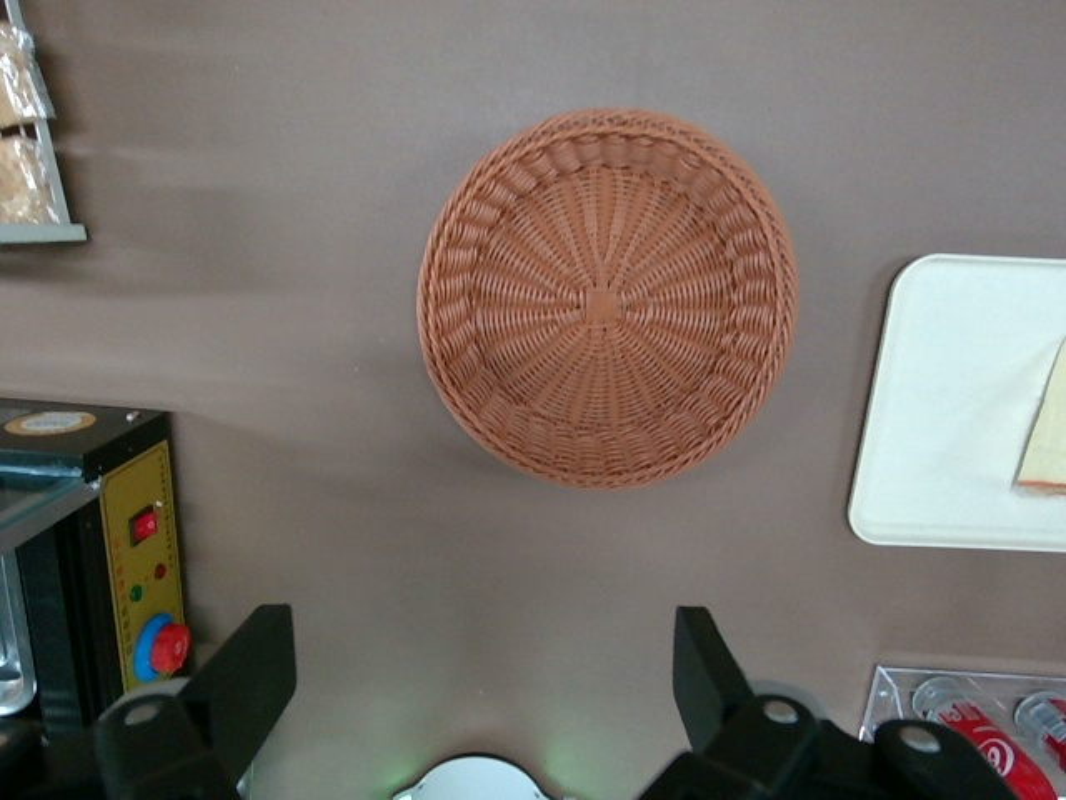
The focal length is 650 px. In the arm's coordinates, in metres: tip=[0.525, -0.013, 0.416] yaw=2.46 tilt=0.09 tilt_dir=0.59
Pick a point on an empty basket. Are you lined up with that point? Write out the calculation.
Empty basket: at (605, 297)
Going straight down, the gripper lands at: (532, 353)
Offset right in the image ≈ 0.062 m
Offset up in the image ≈ 0.046 m
Image right, in the arm's axes = (cos(yaw), sin(yaw)) = (cos(2.46), sin(2.46)) = (-0.777, 0.630)
Image up, in the arm's axes = (-sin(yaw), cos(yaw)) = (-0.630, -0.777)
Move = offset right * image right + offset up * image up = 0.062 * (-0.777, 0.630) + 0.046 * (-0.630, -0.777) = (-0.077, 0.003) m
Target = tip + move = (0.525, -0.013) + (-0.077, 0.003) = (0.448, -0.010) m
Length of the move = sqrt((-0.077)^2 + 0.003^2) = 0.077 m
Lined up (within 0.02 m)? 0.077 >= 0.02, so no
